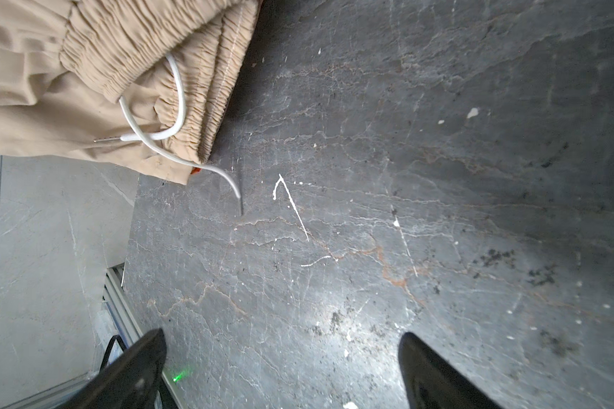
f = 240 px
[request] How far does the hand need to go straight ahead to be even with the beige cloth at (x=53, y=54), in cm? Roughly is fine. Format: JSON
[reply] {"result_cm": 12}
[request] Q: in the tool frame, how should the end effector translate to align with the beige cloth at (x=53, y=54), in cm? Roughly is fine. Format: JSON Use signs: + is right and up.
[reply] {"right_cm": -15, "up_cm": 10}
